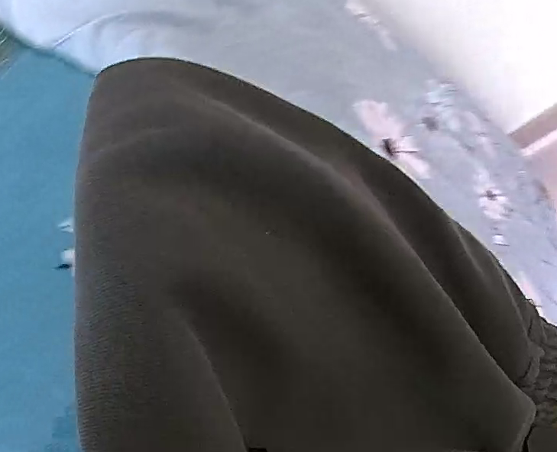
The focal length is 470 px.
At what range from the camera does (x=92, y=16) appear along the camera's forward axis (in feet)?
1.655

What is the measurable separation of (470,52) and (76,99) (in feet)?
5.014

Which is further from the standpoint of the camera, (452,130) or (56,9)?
(452,130)

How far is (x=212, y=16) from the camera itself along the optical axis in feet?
2.173

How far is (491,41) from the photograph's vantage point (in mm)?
1537

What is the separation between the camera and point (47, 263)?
1.339 ft

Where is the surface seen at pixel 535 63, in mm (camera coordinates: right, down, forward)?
(1005, -677, 1553)

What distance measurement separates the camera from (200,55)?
0.593 meters

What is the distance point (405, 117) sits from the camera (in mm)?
964

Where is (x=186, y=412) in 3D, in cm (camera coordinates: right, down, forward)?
(-1.8, 3.6, 8.5)

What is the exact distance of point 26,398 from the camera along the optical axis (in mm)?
335

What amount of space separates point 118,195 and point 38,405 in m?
0.326

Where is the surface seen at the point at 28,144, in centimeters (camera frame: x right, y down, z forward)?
(-26.4, -10.2, 45.9)

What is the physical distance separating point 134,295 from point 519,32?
6.056ft

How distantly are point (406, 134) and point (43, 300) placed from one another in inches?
29.33

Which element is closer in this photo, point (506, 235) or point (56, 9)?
point (56, 9)

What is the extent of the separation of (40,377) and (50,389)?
1.3 centimetres

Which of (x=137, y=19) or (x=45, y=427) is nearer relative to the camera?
(x=45, y=427)

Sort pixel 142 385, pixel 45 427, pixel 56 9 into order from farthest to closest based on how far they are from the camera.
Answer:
pixel 56 9
pixel 45 427
pixel 142 385

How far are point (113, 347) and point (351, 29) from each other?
114.6 centimetres

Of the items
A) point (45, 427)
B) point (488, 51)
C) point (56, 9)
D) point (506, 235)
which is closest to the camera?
point (45, 427)

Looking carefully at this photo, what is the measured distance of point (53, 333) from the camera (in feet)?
1.243

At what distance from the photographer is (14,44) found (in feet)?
1.682
